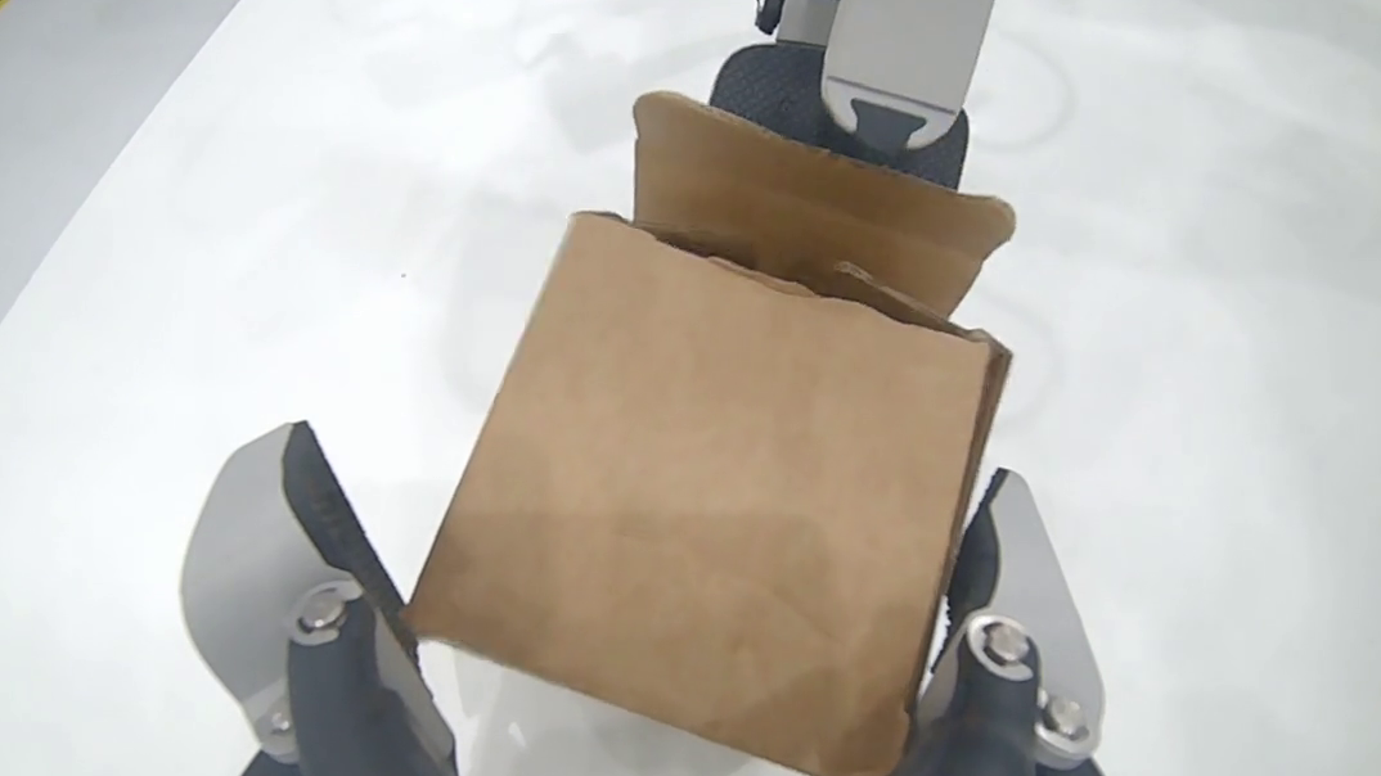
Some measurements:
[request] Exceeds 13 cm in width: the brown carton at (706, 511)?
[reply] No
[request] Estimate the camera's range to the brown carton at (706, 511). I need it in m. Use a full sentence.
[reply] Along the camera's viewing axis, the brown carton at (706, 511) is 0.101 m out.
